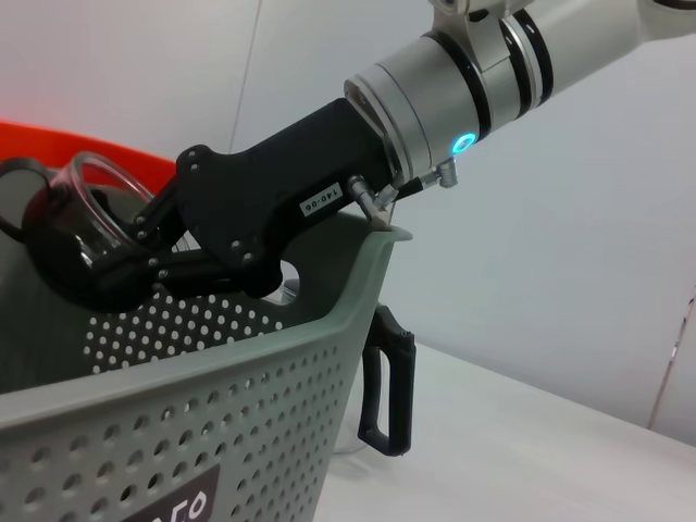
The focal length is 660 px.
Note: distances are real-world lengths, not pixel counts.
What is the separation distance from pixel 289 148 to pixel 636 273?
642 millimetres

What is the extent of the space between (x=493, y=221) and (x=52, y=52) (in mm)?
561

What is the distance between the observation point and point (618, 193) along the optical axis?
2.691 feet

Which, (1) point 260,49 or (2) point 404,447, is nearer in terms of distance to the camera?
(2) point 404,447

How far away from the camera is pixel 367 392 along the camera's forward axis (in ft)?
1.684

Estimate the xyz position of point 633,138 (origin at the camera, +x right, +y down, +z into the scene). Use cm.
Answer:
(35.4, -15.4, 81.0)

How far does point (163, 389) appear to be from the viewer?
172mm

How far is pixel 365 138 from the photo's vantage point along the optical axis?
303 mm

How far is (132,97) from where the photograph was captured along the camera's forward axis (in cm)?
72.9

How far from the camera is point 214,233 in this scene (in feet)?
1.007

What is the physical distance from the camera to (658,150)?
31.46 inches

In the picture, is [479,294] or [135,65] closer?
[135,65]

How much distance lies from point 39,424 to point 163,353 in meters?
0.287

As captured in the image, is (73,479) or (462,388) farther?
(462,388)

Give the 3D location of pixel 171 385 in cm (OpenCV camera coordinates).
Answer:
(-4.4, 3.1, 17.3)

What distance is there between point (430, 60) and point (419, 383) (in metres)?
0.509

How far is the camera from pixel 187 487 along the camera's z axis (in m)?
0.206
